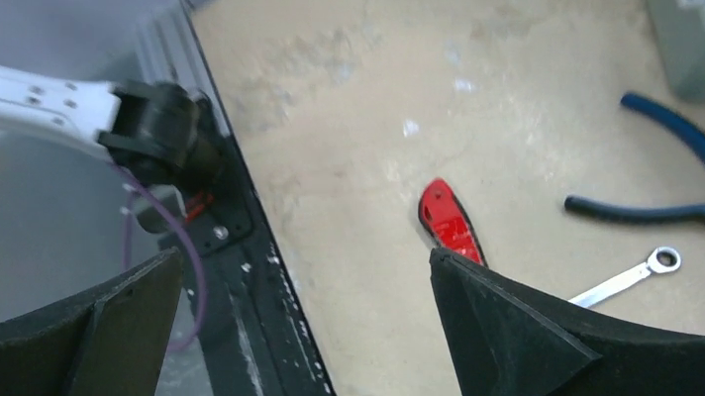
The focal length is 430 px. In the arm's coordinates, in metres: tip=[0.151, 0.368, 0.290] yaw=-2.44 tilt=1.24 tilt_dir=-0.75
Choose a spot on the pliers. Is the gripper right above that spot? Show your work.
Pliers: at (698, 213)
Spot straight below the gripper: (410, 312)
Offset right in the picture: about 0.225 m
Offset up in the picture: about 0.061 m
Picture right, in the arm's axes = (cos(yaw), sin(yaw)) = (cos(-2.44), sin(-2.44)) = (-0.764, -0.645)
Picture up, in the arm's axes = (-sin(yaw), cos(yaw)) = (0.645, -0.764)
Move = offset right * picture right + offset up * picture up = 0.225 * (-0.764, -0.645) + 0.061 * (0.645, -0.764) = (-0.133, -0.192) m
Target = tip + move = (0.151, 0.368) + (-0.133, -0.192) = (0.018, 0.176) m
Distance to move = sqrt((-0.133)^2 + (-0.192)^2) = 0.234 m
Lined up (within 0.02 m)? 0.234 >= 0.02, so no
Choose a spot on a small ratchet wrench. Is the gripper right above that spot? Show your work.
Small ratchet wrench: at (660, 263)
Spot straight below the gripper: (410, 312)
Offset right in the picture: about 0.198 m
Offset up in the picture: about 0.029 m
Picture right, in the arm's axes = (cos(yaw), sin(yaw)) = (cos(-2.44), sin(-2.44)) = (-0.764, -0.645)
Picture up, in the arm's axes = (-sin(yaw), cos(yaw)) = (0.645, -0.764)
Move = offset right * picture right + offset up * picture up = 0.198 * (-0.764, -0.645) + 0.029 * (0.645, -0.764) = (-0.133, -0.150) m
Target = tip + move = (0.151, 0.368) + (-0.133, -0.150) = (0.018, 0.218) m
Distance to move = sqrt((-0.133)^2 + (-0.150)^2) = 0.200 m
Lined up (within 0.02 m)? 0.200 >= 0.02, so no
